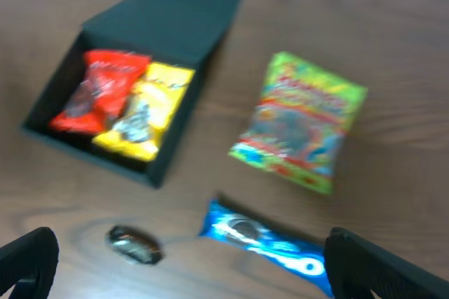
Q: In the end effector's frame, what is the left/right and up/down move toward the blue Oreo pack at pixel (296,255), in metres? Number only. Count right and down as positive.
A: (0.128, 0.182)
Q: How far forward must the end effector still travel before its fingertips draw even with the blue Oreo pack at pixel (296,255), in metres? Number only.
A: 0.175
